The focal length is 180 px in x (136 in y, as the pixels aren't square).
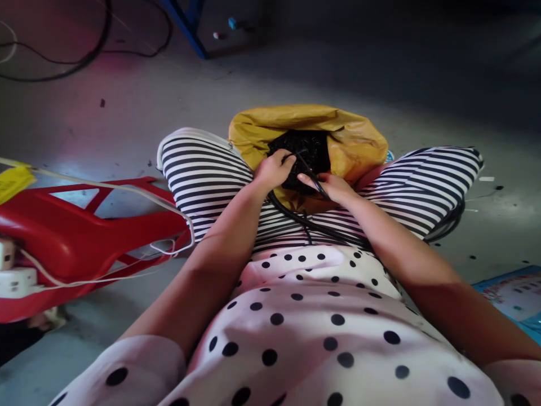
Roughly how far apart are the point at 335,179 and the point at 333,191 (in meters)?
0.049

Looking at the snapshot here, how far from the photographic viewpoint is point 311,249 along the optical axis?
10.92 inches

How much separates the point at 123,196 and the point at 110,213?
121mm

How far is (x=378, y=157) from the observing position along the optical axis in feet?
1.626

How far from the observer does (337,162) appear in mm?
560

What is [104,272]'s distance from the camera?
0.489 m

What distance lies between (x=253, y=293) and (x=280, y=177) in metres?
0.262

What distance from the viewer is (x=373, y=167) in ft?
1.651

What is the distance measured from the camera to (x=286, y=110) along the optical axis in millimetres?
506

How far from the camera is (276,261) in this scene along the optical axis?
0.898 feet

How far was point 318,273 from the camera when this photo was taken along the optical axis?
0.801ft

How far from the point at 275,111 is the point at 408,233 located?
523mm

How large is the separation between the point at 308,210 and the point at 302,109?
15.86 inches

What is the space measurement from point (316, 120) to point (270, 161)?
1.064ft

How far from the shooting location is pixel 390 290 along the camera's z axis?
246mm

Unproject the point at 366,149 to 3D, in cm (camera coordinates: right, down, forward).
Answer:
(29.7, -21.9, 51.6)

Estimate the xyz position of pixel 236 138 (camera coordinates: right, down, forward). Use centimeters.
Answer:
(-9.6, -24.7, 53.3)

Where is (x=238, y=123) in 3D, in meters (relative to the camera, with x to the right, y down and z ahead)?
(-0.088, -0.298, 0.515)
